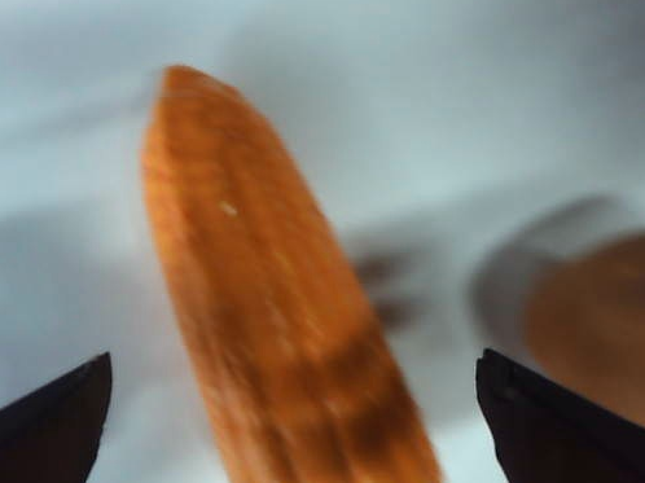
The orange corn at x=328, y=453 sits 2 centimetres from the gripper's fingertips.
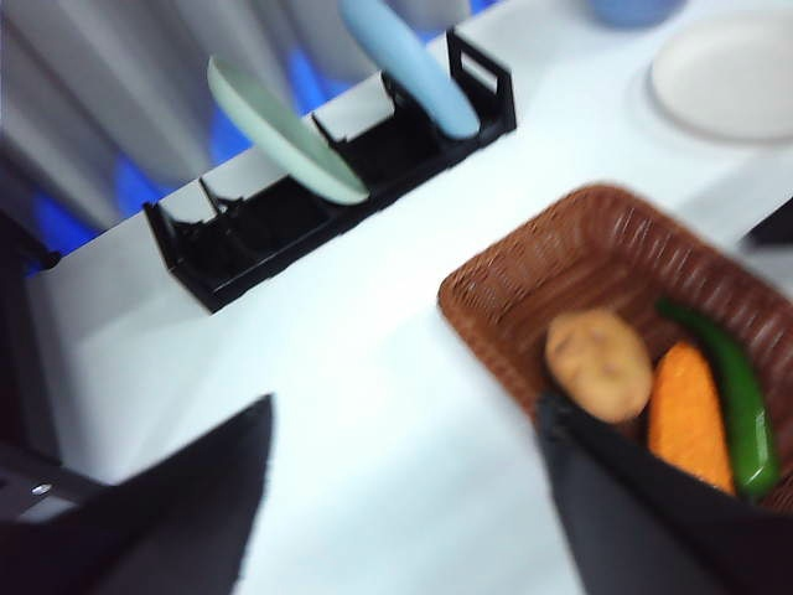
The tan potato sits 30 centimetres from the gripper's fingertips.
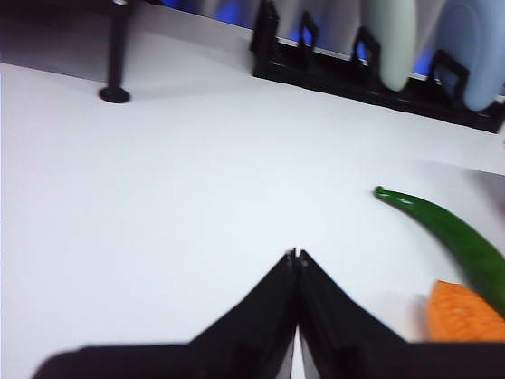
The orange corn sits 15 centimetres from the gripper's fingertips.
